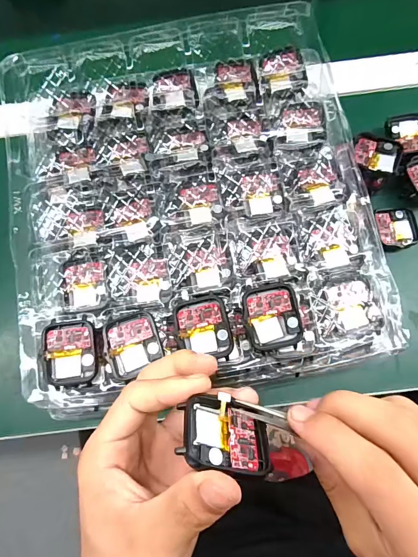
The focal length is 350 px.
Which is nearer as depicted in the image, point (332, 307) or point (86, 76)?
point (332, 307)

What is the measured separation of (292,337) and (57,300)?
179 millimetres

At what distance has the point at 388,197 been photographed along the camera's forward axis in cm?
34.0

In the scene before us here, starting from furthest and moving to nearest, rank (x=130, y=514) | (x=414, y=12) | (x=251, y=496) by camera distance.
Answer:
(x=414, y=12) > (x=251, y=496) > (x=130, y=514)

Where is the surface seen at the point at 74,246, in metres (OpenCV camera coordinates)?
(-0.105, -0.025, 0.273)

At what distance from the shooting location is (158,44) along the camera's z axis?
0.298 meters

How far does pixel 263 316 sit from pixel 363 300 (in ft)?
0.242

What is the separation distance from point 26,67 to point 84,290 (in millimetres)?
201

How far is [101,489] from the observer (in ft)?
0.580

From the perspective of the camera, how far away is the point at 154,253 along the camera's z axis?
10.50 inches

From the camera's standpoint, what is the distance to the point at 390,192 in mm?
340

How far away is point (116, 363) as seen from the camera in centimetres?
24.0

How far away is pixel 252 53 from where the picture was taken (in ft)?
0.975

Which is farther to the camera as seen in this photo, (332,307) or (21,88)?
(21,88)

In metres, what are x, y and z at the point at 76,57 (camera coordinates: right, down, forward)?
(-0.111, -0.186, 0.294)

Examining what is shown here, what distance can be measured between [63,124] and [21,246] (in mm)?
116

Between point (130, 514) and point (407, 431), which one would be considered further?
point (130, 514)

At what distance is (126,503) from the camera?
17.2 cm

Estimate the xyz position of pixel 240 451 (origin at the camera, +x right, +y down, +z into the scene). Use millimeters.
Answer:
(15, 83, 167)

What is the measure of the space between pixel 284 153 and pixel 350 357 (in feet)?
0.543

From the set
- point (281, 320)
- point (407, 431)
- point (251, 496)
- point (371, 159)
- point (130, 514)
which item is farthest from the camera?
point (251, 496)

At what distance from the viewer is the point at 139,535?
0.527 ft

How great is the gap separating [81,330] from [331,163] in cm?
23.1
